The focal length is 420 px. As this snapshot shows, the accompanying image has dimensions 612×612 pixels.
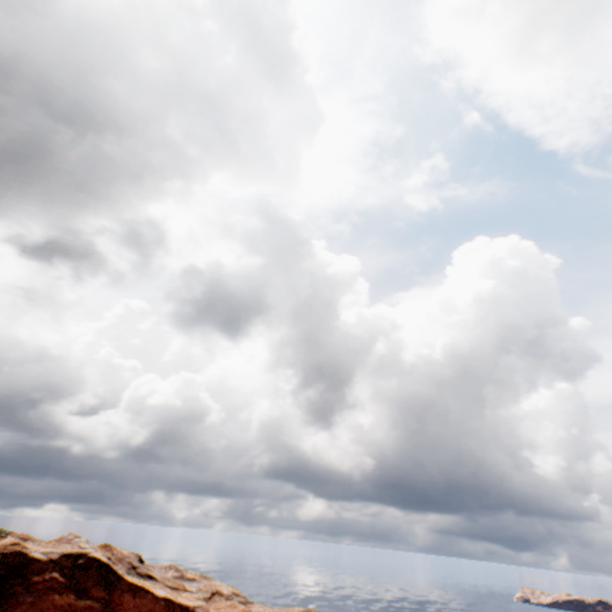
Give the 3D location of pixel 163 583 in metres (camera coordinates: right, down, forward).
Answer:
(-17.19, 33.30, 56.38)

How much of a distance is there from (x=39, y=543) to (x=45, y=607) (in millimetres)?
11169

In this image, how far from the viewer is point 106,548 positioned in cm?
5459

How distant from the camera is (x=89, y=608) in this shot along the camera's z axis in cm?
3750

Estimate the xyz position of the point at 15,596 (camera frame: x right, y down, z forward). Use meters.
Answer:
(-22.31, 22.00, 36.20)

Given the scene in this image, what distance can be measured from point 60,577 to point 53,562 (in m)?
1.37

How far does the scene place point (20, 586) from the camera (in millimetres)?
36746

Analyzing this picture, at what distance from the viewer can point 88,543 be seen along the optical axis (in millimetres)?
50049

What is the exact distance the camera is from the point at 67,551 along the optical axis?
39.7 meters

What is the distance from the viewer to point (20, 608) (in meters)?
35.8

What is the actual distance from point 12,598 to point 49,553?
3468 mm

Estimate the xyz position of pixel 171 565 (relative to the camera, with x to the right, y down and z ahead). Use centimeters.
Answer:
(-1763, 3374, 6092)

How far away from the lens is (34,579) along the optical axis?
37330mm

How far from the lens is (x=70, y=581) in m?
38.2

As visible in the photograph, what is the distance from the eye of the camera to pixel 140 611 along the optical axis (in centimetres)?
3834
